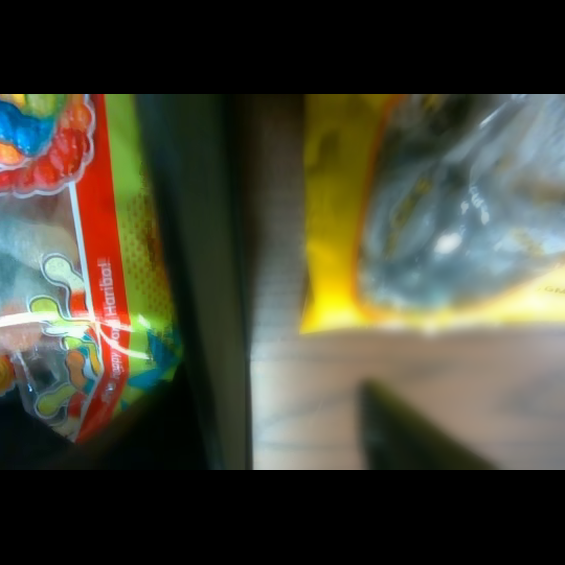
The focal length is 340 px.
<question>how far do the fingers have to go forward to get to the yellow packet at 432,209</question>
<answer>About 1.3 centimeters</answer>
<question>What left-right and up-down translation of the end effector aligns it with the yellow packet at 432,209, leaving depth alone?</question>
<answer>Right 4.3 centimeters; up 5.2 centimeters</answer>
